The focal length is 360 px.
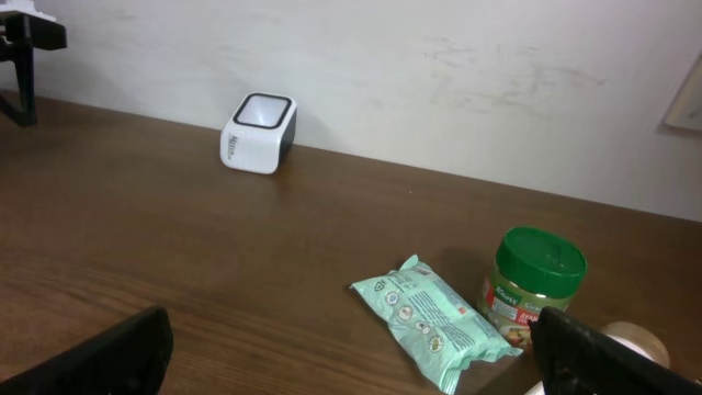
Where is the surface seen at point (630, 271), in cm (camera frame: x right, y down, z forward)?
(34.1, 9.1, 42.6)

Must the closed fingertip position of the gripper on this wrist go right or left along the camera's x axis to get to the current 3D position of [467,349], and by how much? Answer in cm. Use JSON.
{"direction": "right", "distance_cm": 8.5}

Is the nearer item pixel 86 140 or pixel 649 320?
pixel 649 320

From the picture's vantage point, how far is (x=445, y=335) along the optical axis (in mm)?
261

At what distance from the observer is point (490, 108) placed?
0.554 m

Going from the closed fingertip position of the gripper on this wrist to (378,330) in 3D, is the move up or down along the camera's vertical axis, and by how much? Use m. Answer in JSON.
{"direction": "down", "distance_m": 0.081}

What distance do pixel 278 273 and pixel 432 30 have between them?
0.411m

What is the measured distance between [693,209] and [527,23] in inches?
15.85

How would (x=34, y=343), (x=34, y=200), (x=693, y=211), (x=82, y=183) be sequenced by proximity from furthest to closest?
(x=693, y=211) > (x=82, y=183) > (x=34, y=200) > (x=34, y=343)

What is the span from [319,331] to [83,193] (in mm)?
353

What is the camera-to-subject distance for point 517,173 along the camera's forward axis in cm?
59.3

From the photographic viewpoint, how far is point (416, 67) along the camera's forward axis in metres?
0.549

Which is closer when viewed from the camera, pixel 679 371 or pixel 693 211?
pixel 679 371

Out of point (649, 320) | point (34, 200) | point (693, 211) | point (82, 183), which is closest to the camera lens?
point (649, 320)

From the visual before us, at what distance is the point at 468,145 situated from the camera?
58.8 cm

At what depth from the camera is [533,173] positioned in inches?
23.13

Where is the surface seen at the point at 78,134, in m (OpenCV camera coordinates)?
(-0.446, -0.102, 0.584)

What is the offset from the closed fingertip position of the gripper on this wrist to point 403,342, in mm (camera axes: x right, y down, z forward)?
(44, 82, 189)

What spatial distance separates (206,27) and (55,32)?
236 millimetres

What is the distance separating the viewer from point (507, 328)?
0.984ft

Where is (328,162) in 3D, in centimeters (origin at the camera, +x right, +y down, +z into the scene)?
(-3.2, -5.6, 59.6)

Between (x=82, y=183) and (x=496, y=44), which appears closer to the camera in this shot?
(x=82, y=183)

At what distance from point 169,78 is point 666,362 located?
0.754m

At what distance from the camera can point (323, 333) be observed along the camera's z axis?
0.297 m

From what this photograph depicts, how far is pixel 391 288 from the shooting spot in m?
0.303

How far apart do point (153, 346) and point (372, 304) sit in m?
0.237

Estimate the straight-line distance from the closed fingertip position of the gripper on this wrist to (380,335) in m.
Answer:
0.225
